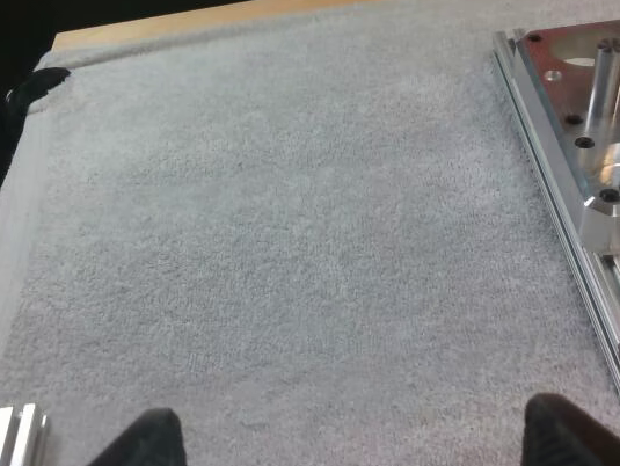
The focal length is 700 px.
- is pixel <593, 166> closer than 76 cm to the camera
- yes
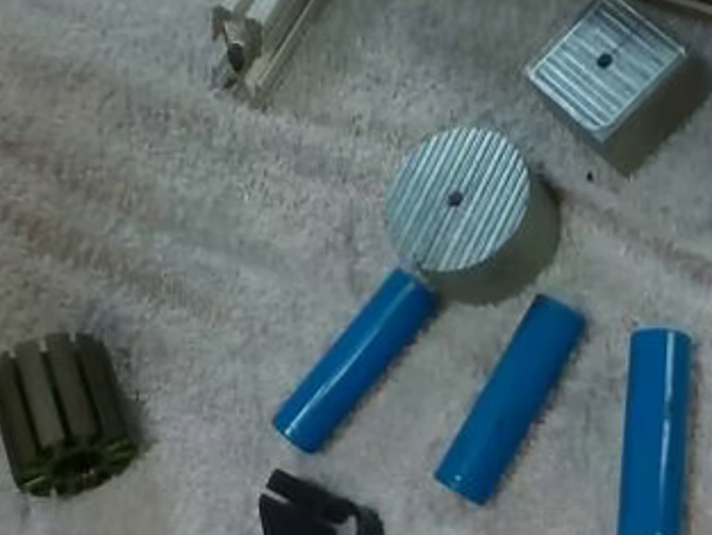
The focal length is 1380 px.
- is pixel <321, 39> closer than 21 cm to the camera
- no
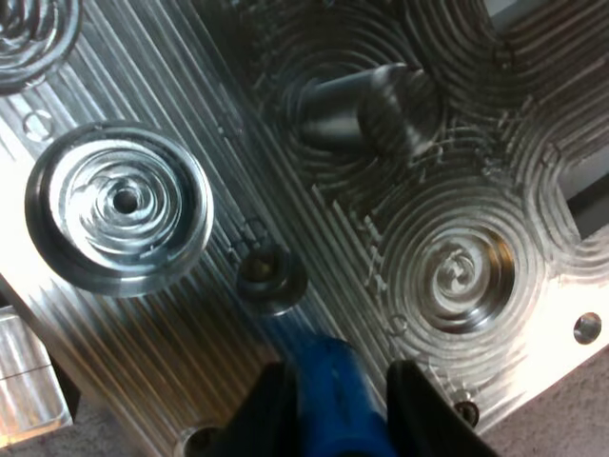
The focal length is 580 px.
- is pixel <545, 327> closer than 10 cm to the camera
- no
